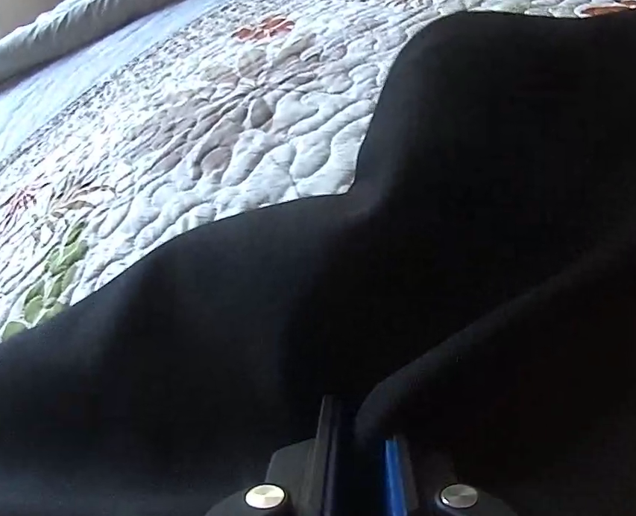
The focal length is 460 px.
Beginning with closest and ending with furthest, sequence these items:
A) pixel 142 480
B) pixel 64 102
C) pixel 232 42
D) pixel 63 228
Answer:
1. pixel 142 480
2. pixel 63 228
3. pixel 232 42
4. pixel 64 102

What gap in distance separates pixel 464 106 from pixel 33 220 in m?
0.312

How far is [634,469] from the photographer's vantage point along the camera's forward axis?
8.6 centimetres

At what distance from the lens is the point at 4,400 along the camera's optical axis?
141 millimetres

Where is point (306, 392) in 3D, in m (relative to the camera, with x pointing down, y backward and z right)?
(0.035, -0.117, -0.003)

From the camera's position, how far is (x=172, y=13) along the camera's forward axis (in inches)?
28.17

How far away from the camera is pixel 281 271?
130 millimetres

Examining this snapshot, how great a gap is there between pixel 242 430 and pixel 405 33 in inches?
10.48

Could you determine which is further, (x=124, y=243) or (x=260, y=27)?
(x=260, y=27)

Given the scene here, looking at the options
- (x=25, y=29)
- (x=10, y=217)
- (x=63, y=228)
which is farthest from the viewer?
(x=25, y=29)

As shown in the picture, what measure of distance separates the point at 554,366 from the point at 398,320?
0.044 meters

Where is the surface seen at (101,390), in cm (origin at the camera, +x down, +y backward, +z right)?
(4.2, -13.3, -7.1)

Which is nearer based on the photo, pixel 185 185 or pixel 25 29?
pixel 185 185

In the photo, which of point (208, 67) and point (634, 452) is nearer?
point (634, 452)

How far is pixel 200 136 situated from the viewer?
269 mm

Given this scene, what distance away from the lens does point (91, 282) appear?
8.38 inches

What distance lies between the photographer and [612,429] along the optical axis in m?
0.095

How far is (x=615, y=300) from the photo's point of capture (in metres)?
0.108

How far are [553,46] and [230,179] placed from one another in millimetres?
160

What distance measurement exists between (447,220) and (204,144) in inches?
7.01

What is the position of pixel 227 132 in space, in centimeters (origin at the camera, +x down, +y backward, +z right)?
(-7.4, -25.9, -5.3)

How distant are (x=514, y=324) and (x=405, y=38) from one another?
0.757 ft

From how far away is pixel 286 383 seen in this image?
11.9cm
